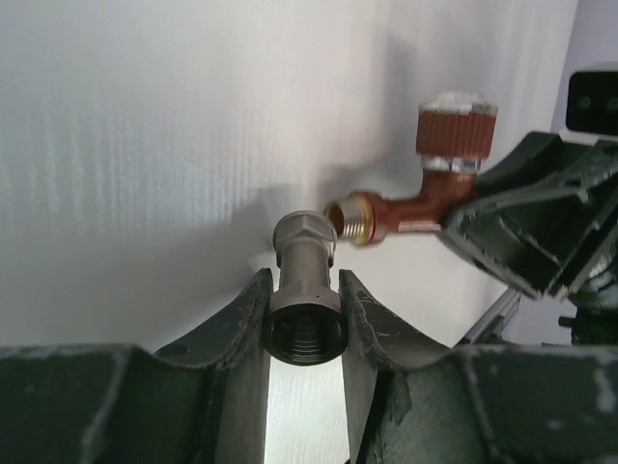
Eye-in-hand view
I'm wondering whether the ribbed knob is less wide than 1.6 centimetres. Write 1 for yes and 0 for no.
0
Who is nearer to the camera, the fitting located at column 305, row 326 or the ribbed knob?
The fitting is closer to the camera.
